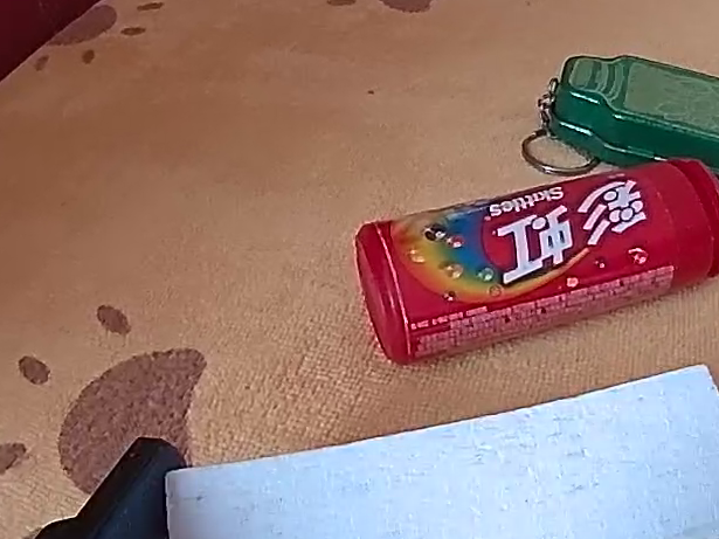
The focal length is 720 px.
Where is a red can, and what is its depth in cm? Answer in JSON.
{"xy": [533, 258], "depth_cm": 15.6}
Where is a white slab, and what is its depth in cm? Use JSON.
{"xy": [507, 512], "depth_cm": 9.9}
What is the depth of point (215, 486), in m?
0.10
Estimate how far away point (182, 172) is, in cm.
21.4
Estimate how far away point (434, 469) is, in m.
0.10
